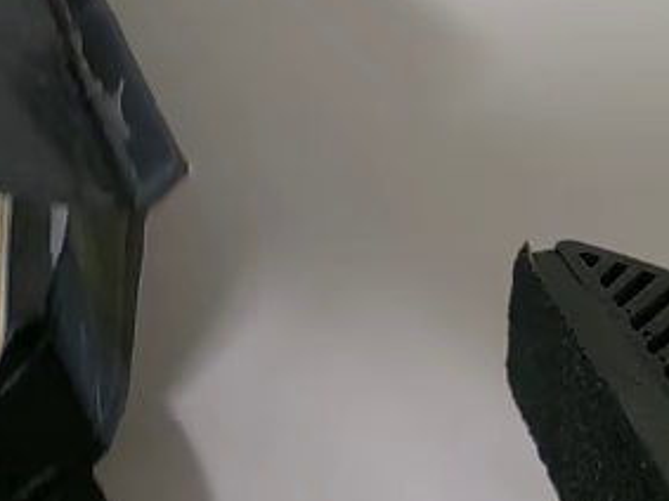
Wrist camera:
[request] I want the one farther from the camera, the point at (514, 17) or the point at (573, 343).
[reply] The point at (514, 17), I'd say.
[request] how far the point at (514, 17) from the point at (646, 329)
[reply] It's about 9.2 cm.
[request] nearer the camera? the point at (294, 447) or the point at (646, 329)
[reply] Going with the point at (646, 329).
